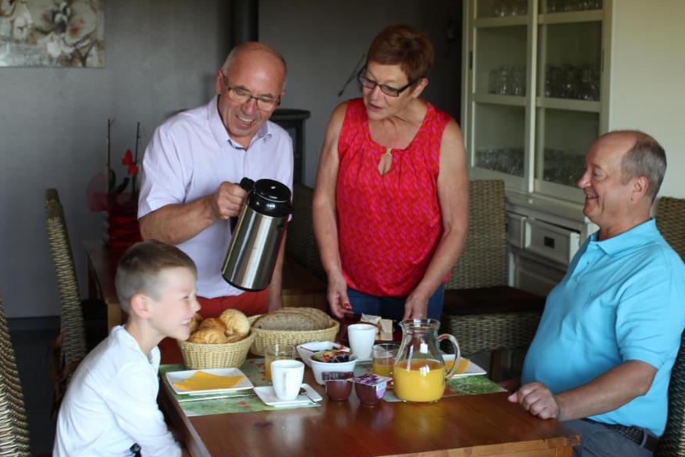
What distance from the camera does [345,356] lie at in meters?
2.17

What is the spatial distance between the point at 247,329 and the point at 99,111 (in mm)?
3487

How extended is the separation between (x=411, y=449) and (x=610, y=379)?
53cm

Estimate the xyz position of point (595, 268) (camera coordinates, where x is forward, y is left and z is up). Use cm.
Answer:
(232, -56, -9)

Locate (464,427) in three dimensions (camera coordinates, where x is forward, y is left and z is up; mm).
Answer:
(1896, -219, -357)

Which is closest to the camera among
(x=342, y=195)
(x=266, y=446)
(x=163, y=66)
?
(x=266, y=446)

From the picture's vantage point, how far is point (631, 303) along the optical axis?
2179 mm

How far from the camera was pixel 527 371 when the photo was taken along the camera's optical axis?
7.94ft

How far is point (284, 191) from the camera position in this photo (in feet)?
7.59

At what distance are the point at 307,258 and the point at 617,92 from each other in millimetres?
1312

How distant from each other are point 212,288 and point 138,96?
3051 mm

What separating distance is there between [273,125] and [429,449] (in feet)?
4.01

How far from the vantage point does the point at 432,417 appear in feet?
6.40

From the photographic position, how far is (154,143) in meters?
2.59

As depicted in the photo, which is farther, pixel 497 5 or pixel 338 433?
pixel 497 5

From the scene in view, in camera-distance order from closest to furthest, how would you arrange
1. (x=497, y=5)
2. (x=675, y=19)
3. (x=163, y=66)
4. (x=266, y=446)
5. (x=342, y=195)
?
(x=266, y=446) → (x=342, y=195) → (x=675, y=19) → (x=497, y=5) → (x=163, y=66)

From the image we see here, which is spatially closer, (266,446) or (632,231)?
(266,446)

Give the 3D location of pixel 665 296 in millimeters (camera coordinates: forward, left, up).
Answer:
(2179, -669, -141)

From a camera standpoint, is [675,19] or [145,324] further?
[675,19]

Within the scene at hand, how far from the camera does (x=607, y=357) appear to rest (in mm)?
2256

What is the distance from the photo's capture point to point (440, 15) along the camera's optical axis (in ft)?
19.3

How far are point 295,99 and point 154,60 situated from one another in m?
0.78

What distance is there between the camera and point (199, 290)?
2.67m
